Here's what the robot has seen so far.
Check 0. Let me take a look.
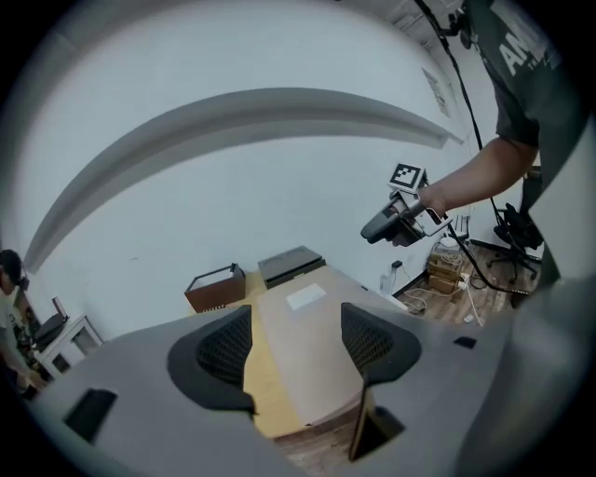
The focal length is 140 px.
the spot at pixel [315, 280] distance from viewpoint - 0.391 m
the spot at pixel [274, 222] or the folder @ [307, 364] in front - the folder @ [307, 364]
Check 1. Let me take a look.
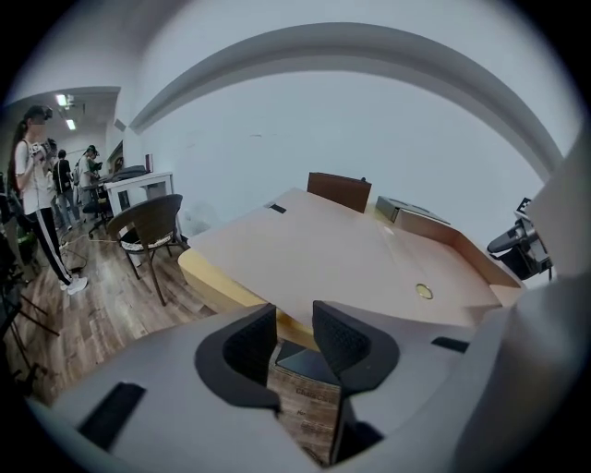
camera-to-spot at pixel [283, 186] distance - 0.702 m
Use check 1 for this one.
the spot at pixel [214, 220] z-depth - 0.994 m
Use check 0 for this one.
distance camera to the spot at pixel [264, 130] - 0.554 m
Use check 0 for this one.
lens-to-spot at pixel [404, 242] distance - 0.283 m
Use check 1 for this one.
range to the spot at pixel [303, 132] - 0.559 m
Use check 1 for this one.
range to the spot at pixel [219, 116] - 0.636 m
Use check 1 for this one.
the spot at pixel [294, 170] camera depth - 0.650 m
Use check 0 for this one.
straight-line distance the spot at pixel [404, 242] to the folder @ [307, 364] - 0.317 m
